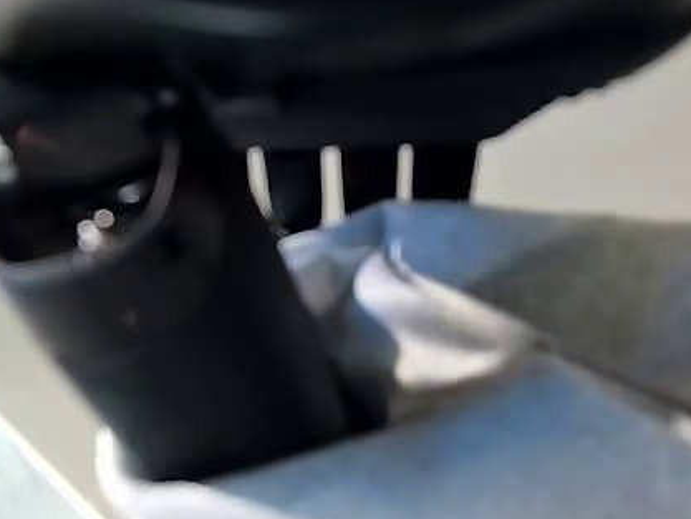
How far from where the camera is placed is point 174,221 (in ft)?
0.190

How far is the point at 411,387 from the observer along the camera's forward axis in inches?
3.20

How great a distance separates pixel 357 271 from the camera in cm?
9.8

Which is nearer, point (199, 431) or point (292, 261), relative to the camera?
point (199, 431)

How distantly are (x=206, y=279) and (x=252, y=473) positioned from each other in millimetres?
32

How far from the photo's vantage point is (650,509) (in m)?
0.062

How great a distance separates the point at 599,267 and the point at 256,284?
0.182 feet

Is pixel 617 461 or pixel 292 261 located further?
pixel 292 261

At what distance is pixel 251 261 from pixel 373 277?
3.5cm

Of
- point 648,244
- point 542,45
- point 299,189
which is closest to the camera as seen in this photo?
point 542,45

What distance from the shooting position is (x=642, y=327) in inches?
3.02

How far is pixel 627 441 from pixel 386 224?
0.183ft

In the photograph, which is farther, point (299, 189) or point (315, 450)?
point (299, 189)

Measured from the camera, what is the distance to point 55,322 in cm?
6.1

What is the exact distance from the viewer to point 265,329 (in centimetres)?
6.9

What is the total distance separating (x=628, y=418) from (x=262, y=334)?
0.053m

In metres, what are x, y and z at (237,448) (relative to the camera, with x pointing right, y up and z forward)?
(-0.016, -0.028, 0.075)

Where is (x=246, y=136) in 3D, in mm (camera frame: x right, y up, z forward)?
(-12, 15, 62)

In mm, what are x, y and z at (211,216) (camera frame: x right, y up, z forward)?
(-16, 5, 60)

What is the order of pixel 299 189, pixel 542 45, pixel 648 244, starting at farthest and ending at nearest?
pixel 299 189
pixel 648 244
pixel 542 45

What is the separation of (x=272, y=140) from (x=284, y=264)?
0.018m

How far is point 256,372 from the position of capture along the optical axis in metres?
0.070

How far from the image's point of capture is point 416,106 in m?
0.061
